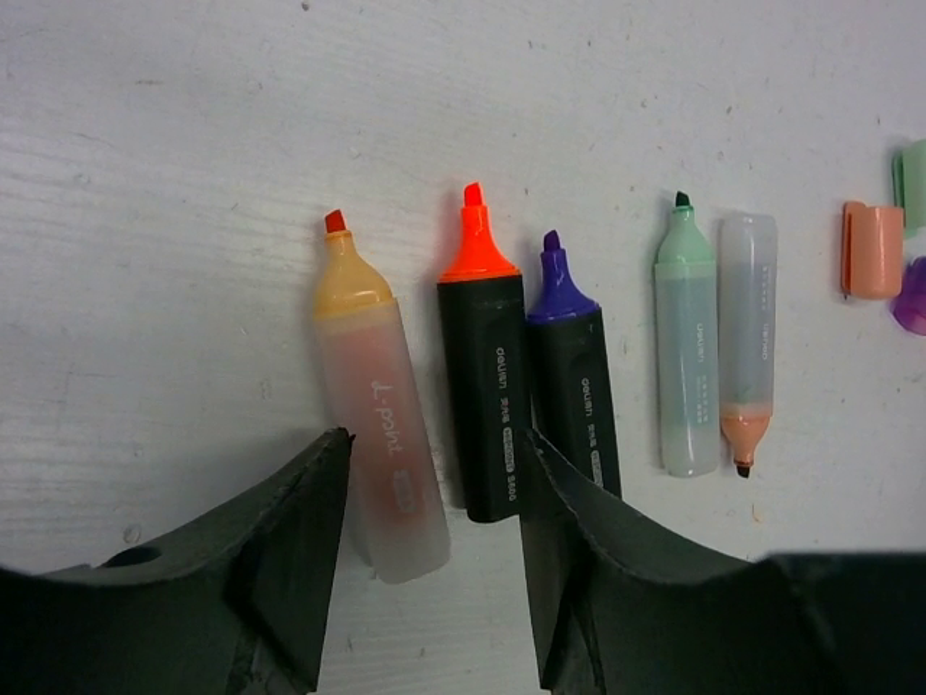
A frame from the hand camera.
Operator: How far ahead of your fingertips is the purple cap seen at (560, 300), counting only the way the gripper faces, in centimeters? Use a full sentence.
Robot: Ignoring sideways offset, the purple cap seen at (560, 300) is ahead of the fingertips along the tool axis by 4.6 cm.
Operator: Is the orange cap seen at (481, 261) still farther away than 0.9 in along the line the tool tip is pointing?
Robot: Yes.
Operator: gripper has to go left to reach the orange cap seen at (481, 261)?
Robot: No.
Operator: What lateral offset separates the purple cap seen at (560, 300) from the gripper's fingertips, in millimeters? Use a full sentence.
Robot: The lateral offset of the purple cap seen at (560, 300) from the gripper fingertips is 36 mm to the right.
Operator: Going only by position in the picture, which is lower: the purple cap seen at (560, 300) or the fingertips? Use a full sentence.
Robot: In the picture, the fingertips appear lower than the purple cap seen at (560, 300).
